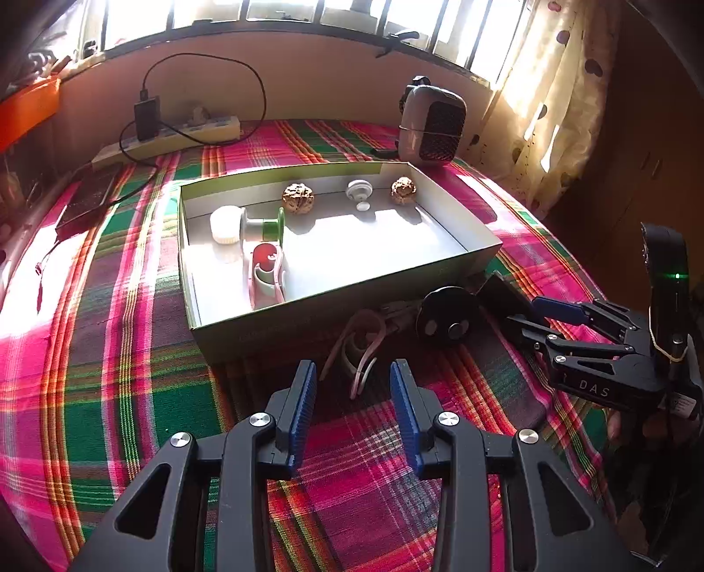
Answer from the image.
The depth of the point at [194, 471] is 2 in.
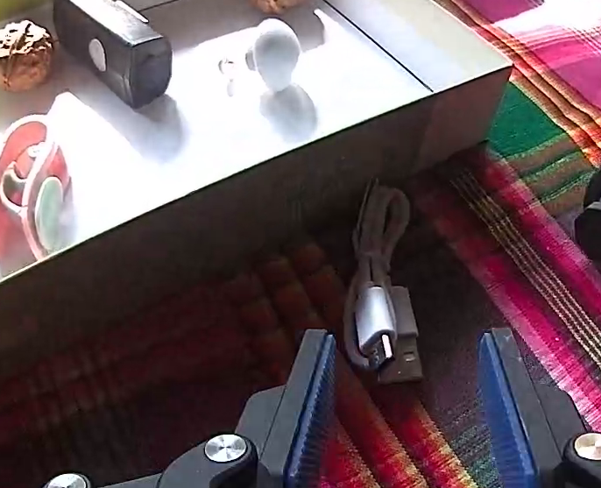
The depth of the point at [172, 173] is 7 in.
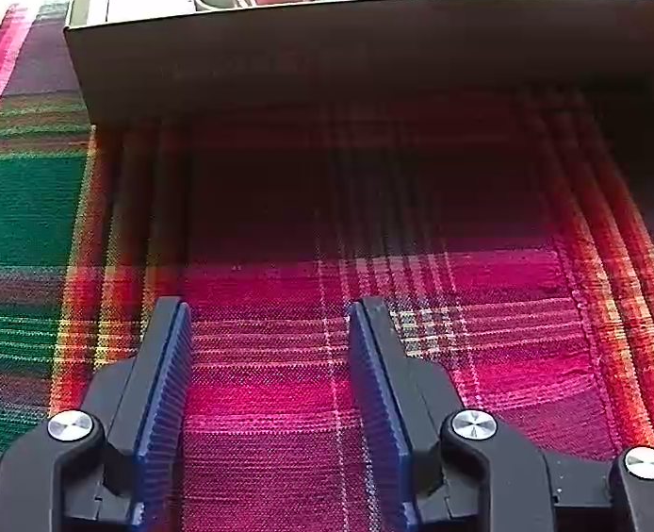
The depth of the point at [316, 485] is 5 in.
